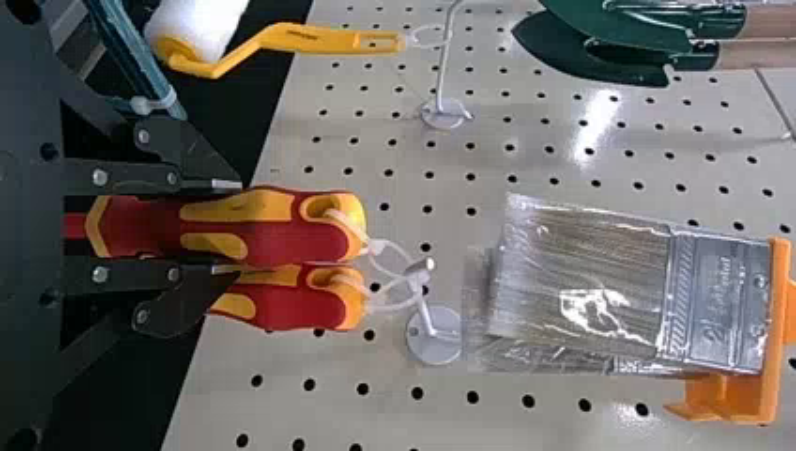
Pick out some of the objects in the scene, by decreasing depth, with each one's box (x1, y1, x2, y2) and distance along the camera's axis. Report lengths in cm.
- metal pegboard hook: [421, 0, 473, 130], 31.6 cm
- yellow paint roller: [145, 0, 406, 79], 24.6 cm
- green garden trowel: [513, 11, 796, 88], 24.2 cm
- metal pegboard hook: [404, 257, 462, 366], 22.4 cm
- paint brush: [484, 194, 772, 374], 14.5 cm

